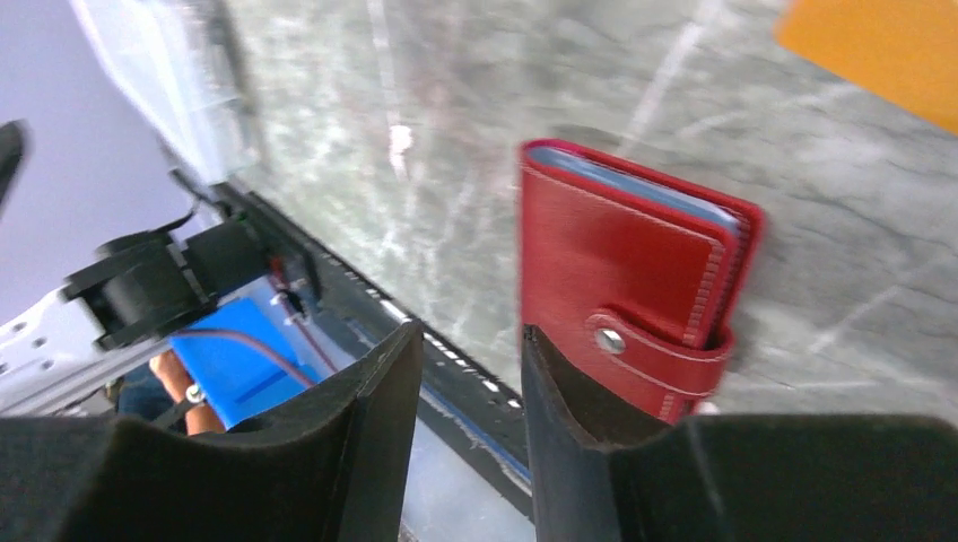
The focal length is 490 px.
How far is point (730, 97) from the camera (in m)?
0.121
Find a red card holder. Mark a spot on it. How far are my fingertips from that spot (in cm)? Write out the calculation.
Where the fingertips would meet: at (468, 330), depth: about 14.9 cm
Red card holder: at (633, 271), depth: about 14.9 cm
Forward = object depth - fingertip depth = 14.9 - 14.9 = 0.0 cm
Right of the fingertips: about 5.0 cm
Down from the fingertips: about -1.8 cm
Straight-line distance = sqrt(forward^2 + right^2 + down^2) = sqrt(0.0^2 + 5.0^2 + (-1.8)^2) = 5.3 cm
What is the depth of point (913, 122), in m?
0.098
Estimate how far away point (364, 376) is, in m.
0.097
